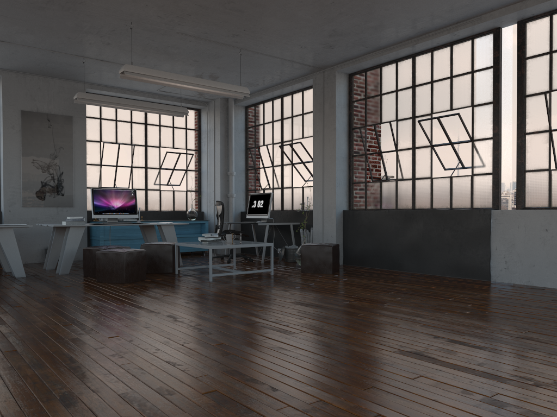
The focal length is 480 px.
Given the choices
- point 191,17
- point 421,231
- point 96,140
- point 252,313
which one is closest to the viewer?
point 252,313

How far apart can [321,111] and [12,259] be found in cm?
516

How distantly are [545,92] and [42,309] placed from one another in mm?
5715

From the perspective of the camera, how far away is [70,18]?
19.5 feet

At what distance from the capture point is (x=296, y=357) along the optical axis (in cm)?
285

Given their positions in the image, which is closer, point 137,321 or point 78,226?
point 137,321

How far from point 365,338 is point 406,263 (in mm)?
3931

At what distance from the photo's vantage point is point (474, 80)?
631 cm

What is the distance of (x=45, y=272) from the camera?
7.03 meters

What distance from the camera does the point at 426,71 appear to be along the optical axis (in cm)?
687

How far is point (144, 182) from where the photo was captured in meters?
9.92

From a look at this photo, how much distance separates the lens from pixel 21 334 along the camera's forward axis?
11.2 ft

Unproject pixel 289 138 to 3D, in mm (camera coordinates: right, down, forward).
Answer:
(205, -1620, 9311)

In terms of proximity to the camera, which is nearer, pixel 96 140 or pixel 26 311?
pixel 26 311

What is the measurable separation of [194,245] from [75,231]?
1.89m

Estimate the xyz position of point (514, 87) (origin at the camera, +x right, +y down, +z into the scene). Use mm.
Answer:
(16030, -9178, 32779)

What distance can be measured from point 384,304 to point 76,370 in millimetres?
2775

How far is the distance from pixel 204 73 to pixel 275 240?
336 centimetres

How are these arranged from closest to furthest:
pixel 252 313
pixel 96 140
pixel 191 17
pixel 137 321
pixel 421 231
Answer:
1. pixel 137 321
2. pixel 252 313
3. pixel 191 17
4. pixel 421 231
5. pixel 96 140

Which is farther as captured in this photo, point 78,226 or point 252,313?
point 78,226

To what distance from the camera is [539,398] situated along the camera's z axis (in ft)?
7.21

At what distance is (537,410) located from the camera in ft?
6.78

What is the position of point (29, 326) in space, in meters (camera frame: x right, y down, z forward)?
(-1.87, 0.79, 3.63)
